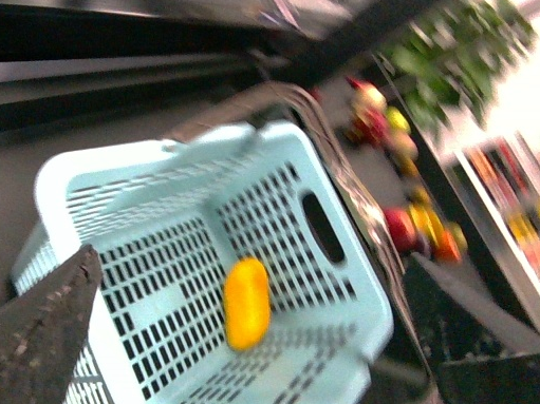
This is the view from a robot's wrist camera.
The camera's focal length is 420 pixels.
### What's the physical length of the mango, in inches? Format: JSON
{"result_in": 4.8}

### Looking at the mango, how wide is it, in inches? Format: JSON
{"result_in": 2.6}

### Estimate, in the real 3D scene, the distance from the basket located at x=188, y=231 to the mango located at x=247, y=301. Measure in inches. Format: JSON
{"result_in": 5.0}

